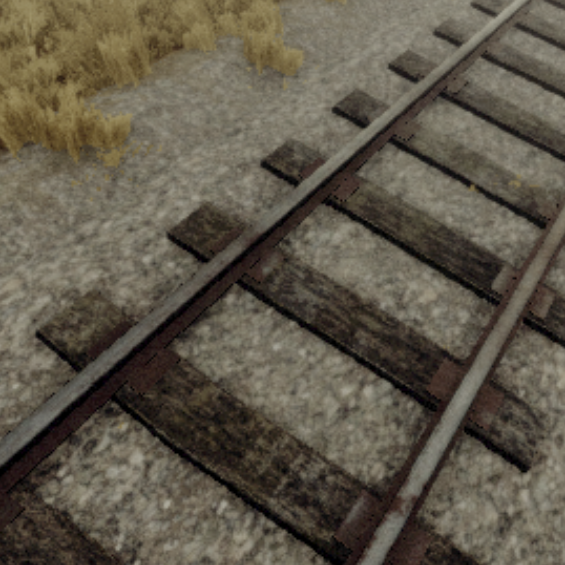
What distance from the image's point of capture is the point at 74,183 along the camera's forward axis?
15.0 ft

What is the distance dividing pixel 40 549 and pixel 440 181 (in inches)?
142

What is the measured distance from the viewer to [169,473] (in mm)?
3305

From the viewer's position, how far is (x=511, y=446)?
361 cm

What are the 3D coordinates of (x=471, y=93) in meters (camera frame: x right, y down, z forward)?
(1.73, -1.73, 5.89)

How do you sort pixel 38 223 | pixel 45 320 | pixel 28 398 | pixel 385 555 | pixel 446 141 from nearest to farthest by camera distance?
pixel 385 555, pixel 28 398, pixel 45 320, pixel 38 223, pixel 446 141

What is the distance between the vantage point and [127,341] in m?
3.46

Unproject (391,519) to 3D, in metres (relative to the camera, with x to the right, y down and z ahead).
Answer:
(0.50, 1.06, 3.07)

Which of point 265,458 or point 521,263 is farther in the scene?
point 521,263

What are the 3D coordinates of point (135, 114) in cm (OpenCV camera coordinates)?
(-112, -132, 523)

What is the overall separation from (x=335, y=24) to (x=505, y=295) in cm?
374

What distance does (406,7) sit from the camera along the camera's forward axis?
722 centimetres

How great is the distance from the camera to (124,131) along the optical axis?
487cm

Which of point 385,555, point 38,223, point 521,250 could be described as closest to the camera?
point 385,555

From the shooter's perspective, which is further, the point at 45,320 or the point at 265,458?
the point at 45,320

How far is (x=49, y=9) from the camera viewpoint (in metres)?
6.31

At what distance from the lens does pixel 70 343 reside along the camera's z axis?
361 cm

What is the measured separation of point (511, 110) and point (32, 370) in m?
4.49

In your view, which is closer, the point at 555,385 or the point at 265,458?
the point at 265,458

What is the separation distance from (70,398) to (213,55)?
382cm

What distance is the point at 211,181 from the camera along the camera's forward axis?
4667 mm

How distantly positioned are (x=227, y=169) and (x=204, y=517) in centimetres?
246

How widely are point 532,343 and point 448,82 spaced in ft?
9.16
